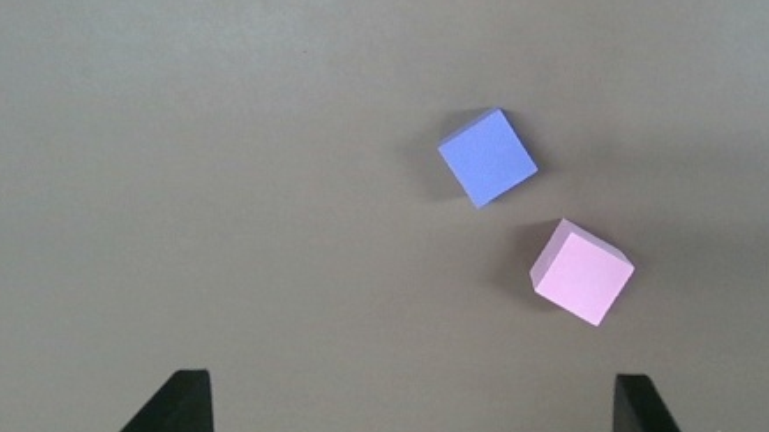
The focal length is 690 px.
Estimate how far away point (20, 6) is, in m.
0.604
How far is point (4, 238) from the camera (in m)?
0.627
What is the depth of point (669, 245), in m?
0.637
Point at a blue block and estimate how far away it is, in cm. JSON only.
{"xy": [487, 157], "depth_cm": 56.1}
